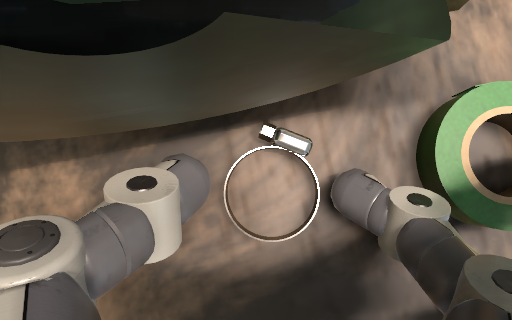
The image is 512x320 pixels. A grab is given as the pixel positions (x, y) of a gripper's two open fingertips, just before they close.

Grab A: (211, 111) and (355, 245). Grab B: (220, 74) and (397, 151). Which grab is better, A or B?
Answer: A

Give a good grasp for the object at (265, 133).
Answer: [[270, 100], [279, 265]]

